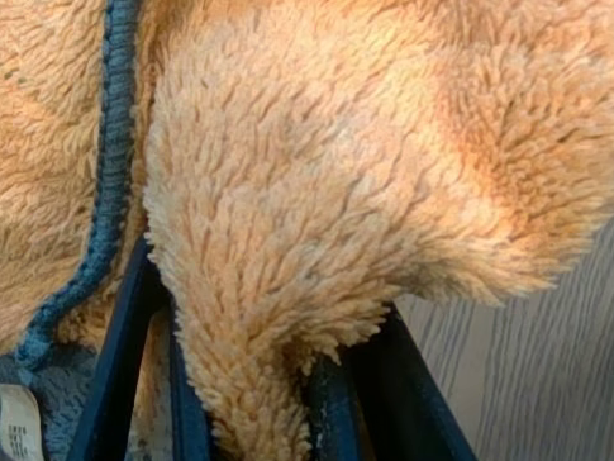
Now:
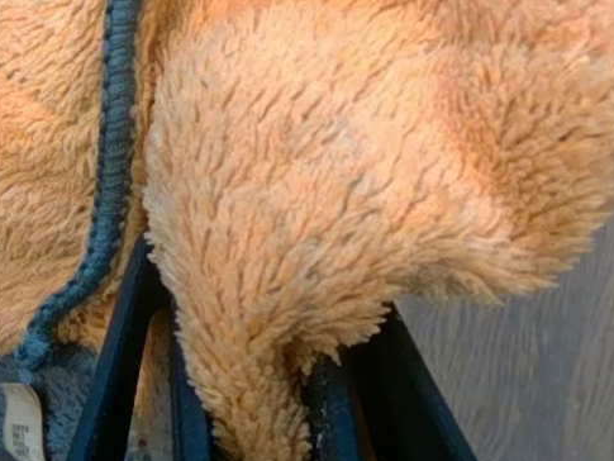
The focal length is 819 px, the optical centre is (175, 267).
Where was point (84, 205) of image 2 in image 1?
moved
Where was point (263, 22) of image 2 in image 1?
moved
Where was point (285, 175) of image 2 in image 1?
moved
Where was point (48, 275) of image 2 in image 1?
moved
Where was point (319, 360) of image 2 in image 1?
on the gripper
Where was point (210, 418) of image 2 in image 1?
on the gripper
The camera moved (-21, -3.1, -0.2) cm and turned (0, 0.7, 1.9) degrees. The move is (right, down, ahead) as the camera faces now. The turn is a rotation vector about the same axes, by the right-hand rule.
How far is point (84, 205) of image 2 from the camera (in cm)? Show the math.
Same point in image 1: it moved, so can't triangulate
Depth ~ 11.5 cm
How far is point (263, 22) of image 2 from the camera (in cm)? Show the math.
Same point in image 1: it moved, so can't triangulate
Depth ~ 9.6 cm
